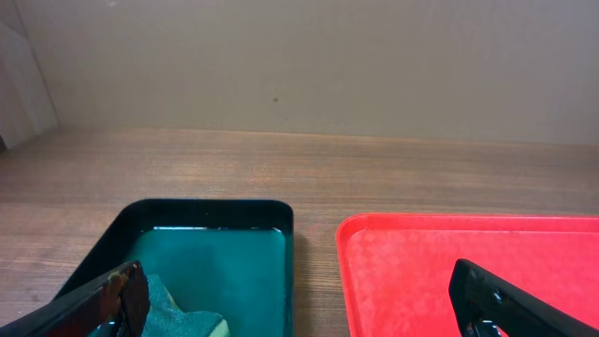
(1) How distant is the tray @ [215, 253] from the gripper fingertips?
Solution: 25.1 centimeters.
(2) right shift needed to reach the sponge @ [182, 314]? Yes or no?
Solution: No.
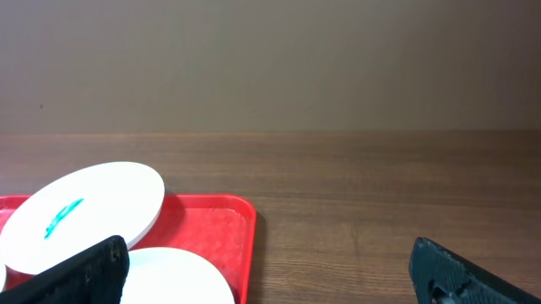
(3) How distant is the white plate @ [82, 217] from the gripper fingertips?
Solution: 37.5 centimeters.
